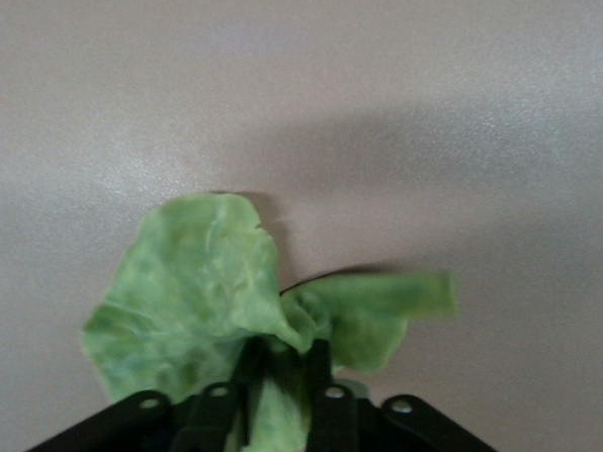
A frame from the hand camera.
**So how far away from us is the surface at (x=385, y=54) in this picture? Tell me briefly.**
The camera is 14.9 centimeters from the surface at (x=385, y=54).

**How far is the surface at (x=258, y=389) from me, looking through this camera? Tell me briefly.**
Looks like 14.6 centimeters.

**What's the range from the camera to the lettuce at (x=207, y=293)? Tell me briefly.**
14.2 centimeters from the camera.

**How far off is the surface at (x=105, y=247) from whoever took this picture? Tell me briefly.**
The surface at (x=105, y=247) sits about 15.8 centimeters away.

